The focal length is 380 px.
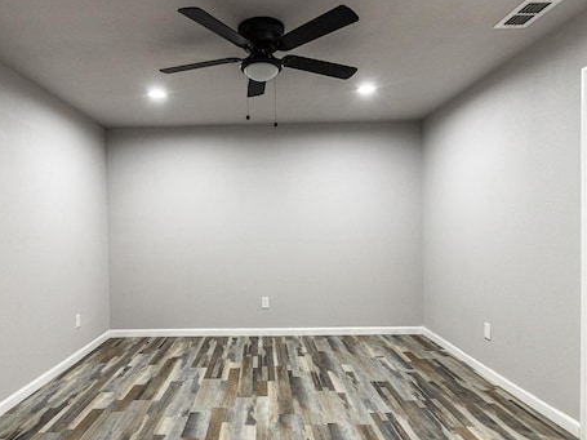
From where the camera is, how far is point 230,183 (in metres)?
4.63

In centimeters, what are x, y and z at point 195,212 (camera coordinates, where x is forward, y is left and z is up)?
(460, 120, 9)

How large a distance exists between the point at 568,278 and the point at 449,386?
1.24 metres

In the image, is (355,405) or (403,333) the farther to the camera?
(403,333)

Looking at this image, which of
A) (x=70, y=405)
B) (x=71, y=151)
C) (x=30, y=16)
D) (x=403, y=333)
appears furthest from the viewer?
(x=403, y=333)

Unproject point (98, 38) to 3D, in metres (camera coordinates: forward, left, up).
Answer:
(2.45, 1.26, 1.17)

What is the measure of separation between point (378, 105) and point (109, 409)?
364cm

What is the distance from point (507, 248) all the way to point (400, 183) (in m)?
1.83

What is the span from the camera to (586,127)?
231 centimetres

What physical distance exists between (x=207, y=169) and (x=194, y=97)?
1.15 metres

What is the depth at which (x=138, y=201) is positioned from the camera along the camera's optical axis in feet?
15.0

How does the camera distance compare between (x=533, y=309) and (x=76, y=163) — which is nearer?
(x=533, y=309)

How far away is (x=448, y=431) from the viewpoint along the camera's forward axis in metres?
2.36

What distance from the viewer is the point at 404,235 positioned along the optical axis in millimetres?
4677

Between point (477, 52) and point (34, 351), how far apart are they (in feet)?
13.5

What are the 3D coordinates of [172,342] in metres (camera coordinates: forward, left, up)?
(4.27, 1.39, -1.40)

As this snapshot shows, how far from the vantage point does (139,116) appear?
4.18m

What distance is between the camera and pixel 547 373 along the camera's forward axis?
8.45 feet

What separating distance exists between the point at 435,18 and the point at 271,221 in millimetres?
2804

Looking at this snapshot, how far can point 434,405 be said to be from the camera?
8.92 feet

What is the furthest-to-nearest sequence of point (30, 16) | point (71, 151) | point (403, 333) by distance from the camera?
1. point (403, 333)
2. point (71, 151)
3. point (30, 16)

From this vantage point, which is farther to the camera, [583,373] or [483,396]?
[483,396]

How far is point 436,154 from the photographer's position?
4306 mm
